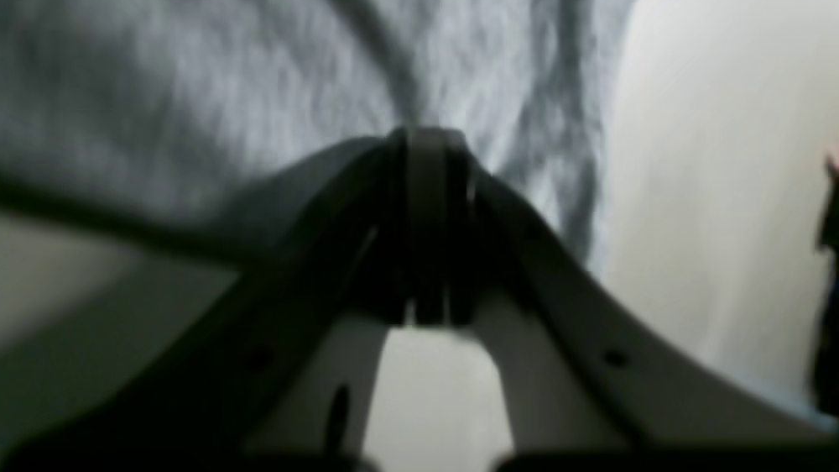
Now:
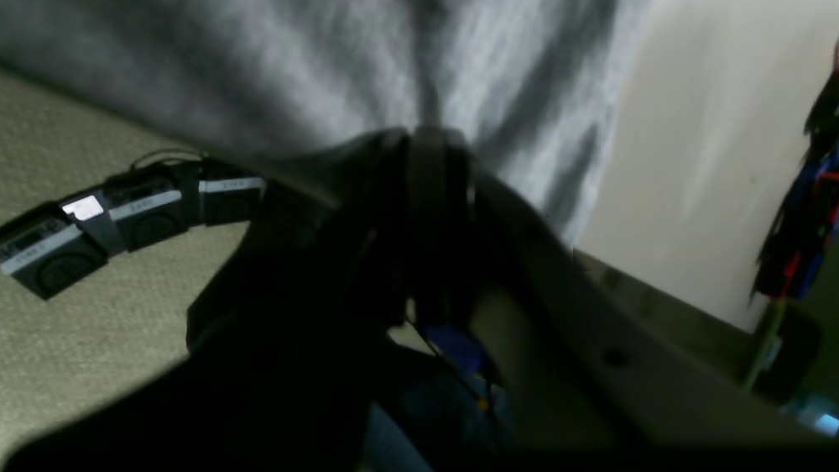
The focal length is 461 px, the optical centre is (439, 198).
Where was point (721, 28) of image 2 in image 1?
[671, 266]
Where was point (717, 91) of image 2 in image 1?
[689, 307]
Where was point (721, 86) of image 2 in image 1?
[692, 300]
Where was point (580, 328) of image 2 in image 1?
on the gripper
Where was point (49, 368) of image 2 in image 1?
out of view
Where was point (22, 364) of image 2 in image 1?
out of view
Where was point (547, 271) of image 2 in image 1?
on the gripper
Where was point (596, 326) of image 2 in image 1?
on the gripper
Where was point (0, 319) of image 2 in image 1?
out of view
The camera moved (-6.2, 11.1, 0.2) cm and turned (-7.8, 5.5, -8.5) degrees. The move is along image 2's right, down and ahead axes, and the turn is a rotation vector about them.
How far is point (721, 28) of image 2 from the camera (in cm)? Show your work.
Match in image 1: (671, 266)
Lens distortion: small
Corrected for the turn = (671, 266) rotated by (7.8, -5.5, 8.5) degrees = (608, 230)
Shift in y = 230 − 28 = 202 px
Pixels from centre = 230 − 198 = 32 px
Depth = (focal length × move down − pixels from centre × move ahead) / shift = (461 × 11.1 − 32 × 0.2) / 202 = (5117.1 − 6.4) / 202 = 5110.7 / 202 = 25.3 cm
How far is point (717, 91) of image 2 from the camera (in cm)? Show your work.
Match in image 1: (689, 307)
Lens distortion: small
Corrected for the turn = (689, 307) rotated by (7.8, -5.5, 8.5) degrees = (616, 269)
Shift in y = 269 − 91 = 178 px
Pixels from centre = 269 − 198 = 71 px
Depth = (focal length × move down − pixels from centre × move ahead) / shift = (461 × 11.1 − 71 × 0.2) / 178 = (5117.1 − 14.2) / 178 = 5102.9 / 178 = 28.7 cm
